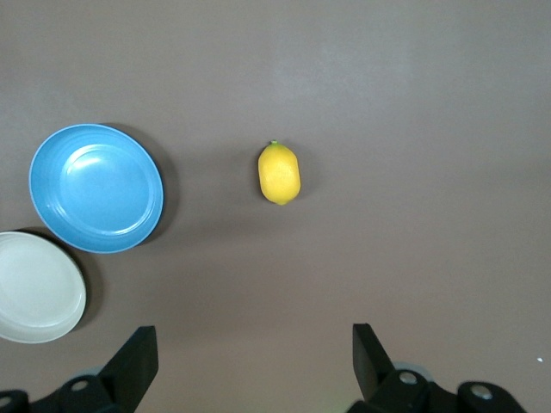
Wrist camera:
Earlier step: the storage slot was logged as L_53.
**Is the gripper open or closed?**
The gripper is open.

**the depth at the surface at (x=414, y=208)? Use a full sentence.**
The depth of the surface at (x=414, y=208) is 53.6 cm.

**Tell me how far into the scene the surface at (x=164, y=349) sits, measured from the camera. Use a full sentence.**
In this image, the depth of the surface at (x=164, y=349) is roughly 59.9 cm.

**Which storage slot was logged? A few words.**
Slot L_53

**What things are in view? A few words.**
Blue plate, white plate, lemon, black gripper fingers

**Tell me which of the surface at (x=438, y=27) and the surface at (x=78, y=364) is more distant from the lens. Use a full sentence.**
In terms of distance to the camera, between the surface at (x=438, y=27) and the surface at (x=78, y=364) the larger belongs to the surface at (x=78, y=364).

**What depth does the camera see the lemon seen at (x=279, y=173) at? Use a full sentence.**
In this image, the depth of the lemon seen at (x=279, y=173) is roughly 46.0 cm.

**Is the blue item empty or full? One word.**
Empty

